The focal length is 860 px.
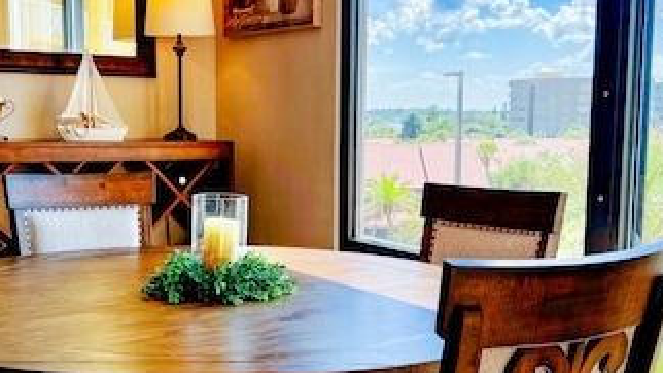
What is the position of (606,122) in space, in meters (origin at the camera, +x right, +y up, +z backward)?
(0.72, 0.17, -2.32)

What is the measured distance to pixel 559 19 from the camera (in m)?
2.52

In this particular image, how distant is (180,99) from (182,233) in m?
0.63

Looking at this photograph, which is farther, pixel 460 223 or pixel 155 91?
pixel 155 91

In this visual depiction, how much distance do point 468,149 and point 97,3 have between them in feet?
6.23

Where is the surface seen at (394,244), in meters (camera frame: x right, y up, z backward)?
(0.23, -0.21, -3.19)

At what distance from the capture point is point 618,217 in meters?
2.30

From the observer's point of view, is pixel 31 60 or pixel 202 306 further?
pixel 31 60

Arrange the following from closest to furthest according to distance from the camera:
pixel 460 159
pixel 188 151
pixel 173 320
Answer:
pixel 173 320 → pixel 460 159 → pixel 188 151

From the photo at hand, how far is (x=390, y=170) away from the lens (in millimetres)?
3237

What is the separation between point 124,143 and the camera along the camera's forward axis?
3516 millimetres

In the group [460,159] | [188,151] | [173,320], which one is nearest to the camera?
[173,320]

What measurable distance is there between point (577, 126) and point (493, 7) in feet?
1.75

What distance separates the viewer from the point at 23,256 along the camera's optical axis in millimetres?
2325

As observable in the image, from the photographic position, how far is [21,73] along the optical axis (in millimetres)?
3672

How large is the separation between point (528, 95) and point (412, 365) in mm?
1478

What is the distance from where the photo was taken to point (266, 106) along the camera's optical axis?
12.4 feet

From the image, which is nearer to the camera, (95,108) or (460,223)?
(460,223)

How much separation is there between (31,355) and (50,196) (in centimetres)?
139

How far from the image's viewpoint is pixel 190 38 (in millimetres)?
4063

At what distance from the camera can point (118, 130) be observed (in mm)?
3604

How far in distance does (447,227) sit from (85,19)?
2.13m

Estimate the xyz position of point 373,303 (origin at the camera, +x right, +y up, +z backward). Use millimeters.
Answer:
(85, -240, -1755)
